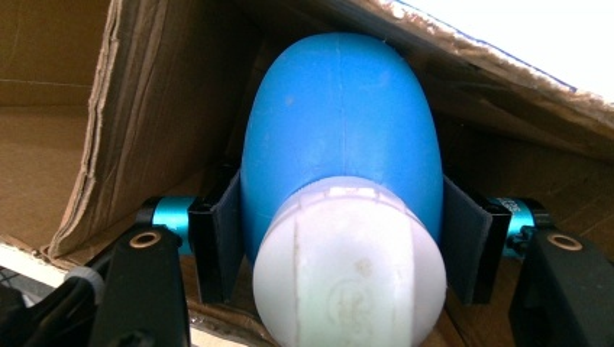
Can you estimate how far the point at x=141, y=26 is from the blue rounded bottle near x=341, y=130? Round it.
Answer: Approx. 6cm.
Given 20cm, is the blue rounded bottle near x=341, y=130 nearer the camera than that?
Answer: Yes.
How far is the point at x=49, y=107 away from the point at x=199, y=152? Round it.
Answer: Approx. 9cm.
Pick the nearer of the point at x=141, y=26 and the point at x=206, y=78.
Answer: The point at x=141, y=26.
